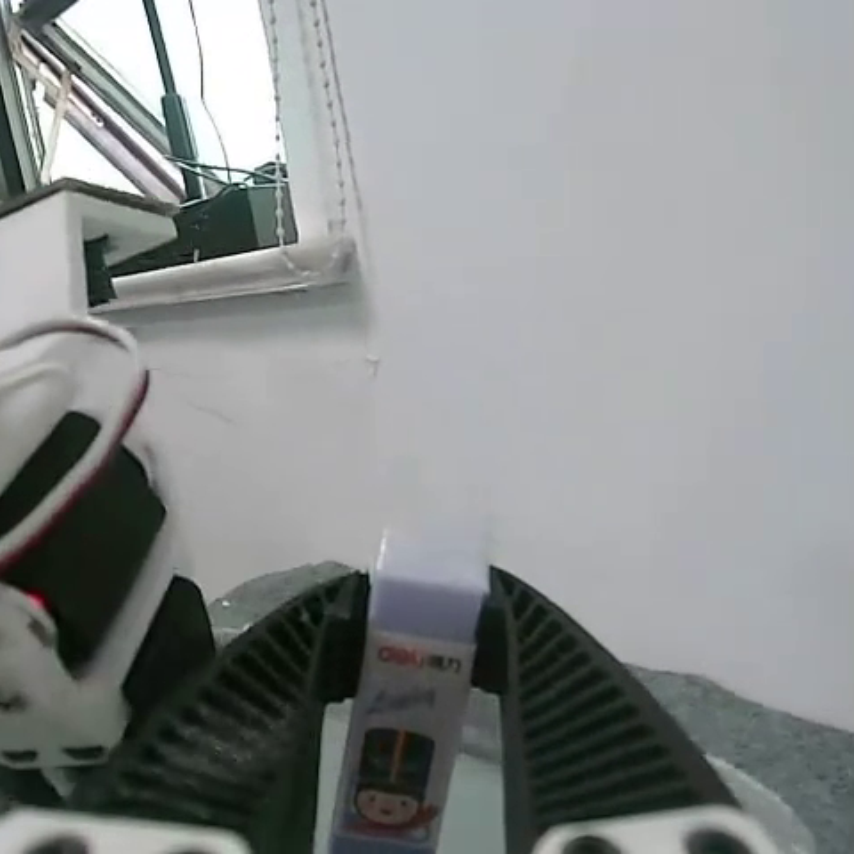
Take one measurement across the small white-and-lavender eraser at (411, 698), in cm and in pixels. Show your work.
Real size ≈ 1.7 cm
Opposite edges: (358, 690), (467, 708)
Apparent size = √((467 − 358)² + (708 − 690)²) = 110 px
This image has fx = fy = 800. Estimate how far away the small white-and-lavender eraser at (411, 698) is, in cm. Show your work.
Distance from the camera = focal length × real size ÷ apparent size = 800 × 1.7 ÷ 110 = 12.4 cm
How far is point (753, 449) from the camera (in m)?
0.368
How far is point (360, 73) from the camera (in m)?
0.473
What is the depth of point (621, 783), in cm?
8.4
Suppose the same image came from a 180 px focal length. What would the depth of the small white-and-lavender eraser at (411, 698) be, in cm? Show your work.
Distance from the camera = focal length × real size ÷ apparent size = 180 × 1.7 ÷ 110 = 2.8 cm
